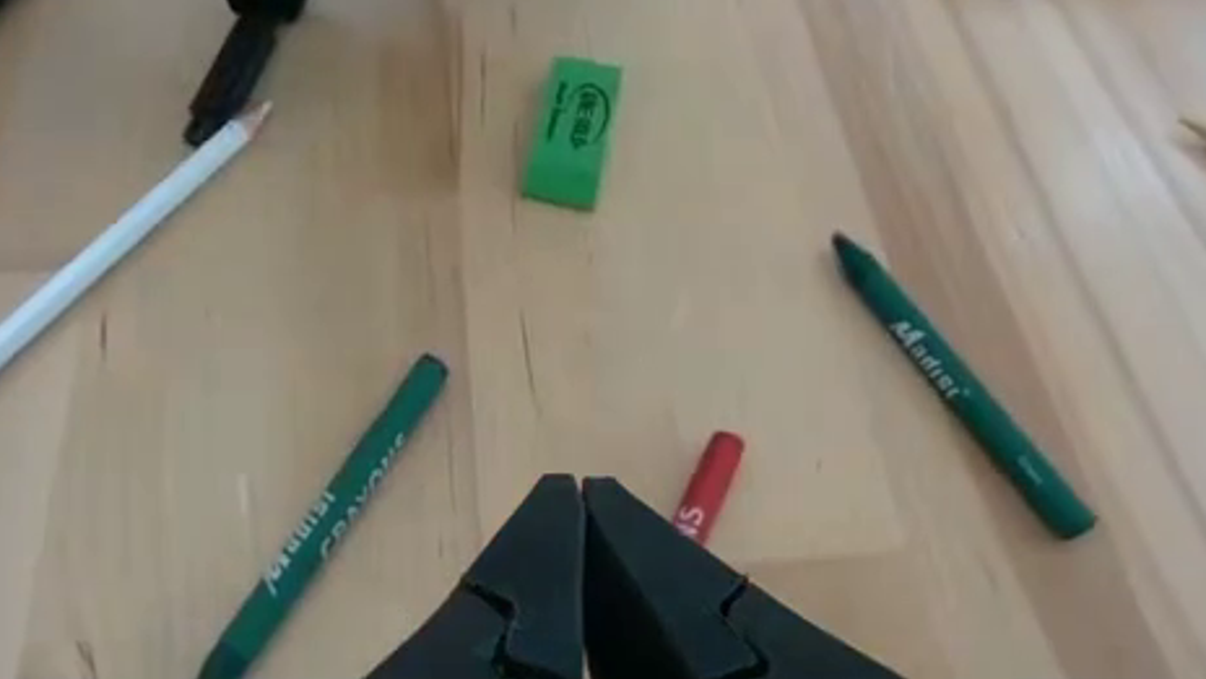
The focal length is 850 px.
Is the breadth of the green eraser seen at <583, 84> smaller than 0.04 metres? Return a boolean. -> true
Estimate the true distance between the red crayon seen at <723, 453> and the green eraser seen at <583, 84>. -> 0.113 metres
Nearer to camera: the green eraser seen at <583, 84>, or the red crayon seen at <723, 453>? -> the red crayon
